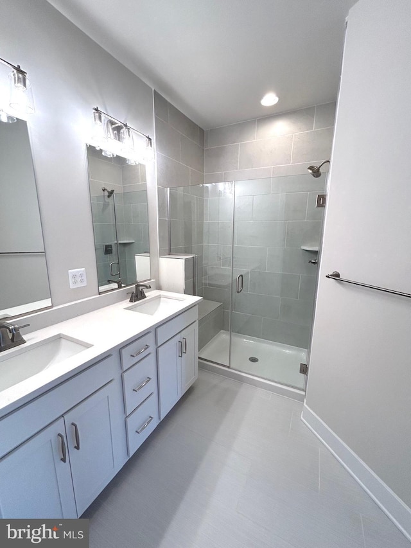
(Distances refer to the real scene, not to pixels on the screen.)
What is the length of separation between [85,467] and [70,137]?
1762 millimetres

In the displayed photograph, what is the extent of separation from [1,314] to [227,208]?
205cm

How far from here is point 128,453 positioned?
1218mm

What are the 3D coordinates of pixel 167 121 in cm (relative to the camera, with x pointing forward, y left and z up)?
(201, 35, 144)

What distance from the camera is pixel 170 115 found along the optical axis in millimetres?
2037

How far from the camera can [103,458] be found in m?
1.06

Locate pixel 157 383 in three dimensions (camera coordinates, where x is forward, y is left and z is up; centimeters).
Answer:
(142, 32, -73)

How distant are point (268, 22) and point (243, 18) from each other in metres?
0.15

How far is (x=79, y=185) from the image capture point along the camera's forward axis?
4.51 feet

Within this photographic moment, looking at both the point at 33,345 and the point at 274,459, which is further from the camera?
the point at 274,459

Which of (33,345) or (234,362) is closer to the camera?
(33,345)

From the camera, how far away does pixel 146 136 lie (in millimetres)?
1781

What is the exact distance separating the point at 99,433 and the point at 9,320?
2.39 feet

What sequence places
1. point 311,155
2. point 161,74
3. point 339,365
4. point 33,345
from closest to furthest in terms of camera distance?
point 33,345, point 339,365, point 161,74, point 311,155

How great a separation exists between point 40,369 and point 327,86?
9.42 feet

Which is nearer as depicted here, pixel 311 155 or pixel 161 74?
pixel 161 74

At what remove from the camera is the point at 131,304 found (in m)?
1.66

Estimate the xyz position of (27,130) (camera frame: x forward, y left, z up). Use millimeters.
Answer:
(1114, 924, 749)

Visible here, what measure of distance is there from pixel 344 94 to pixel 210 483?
2.36 m

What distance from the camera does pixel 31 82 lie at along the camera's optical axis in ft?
3.67

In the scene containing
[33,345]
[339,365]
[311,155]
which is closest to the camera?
[33,345]

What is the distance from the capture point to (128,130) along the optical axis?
5.24 ft

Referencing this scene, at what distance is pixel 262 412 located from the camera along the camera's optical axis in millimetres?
1729
